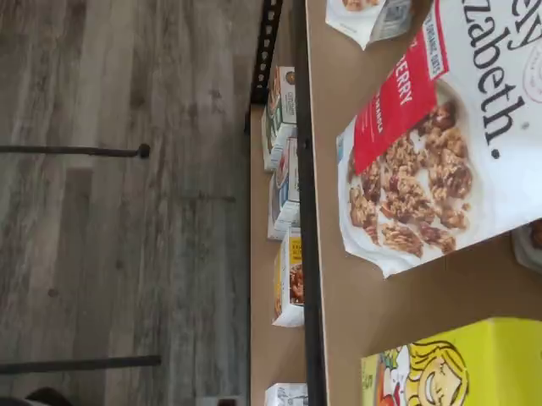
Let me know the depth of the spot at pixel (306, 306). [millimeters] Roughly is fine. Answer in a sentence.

Along the camera's viewing axis, the spot at pixel (306, 306) is 397 millimetres out.

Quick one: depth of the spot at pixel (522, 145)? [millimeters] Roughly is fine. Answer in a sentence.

The z-distance from the camera to the spot at pixel (522, 145) is 220 millimetres.

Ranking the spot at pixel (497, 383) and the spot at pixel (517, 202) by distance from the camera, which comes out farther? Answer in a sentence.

Of the pair the spot at pixel (497, 383) and the spot at pixel (517, 202), the one farther out is the spot at pixel (517, 202).

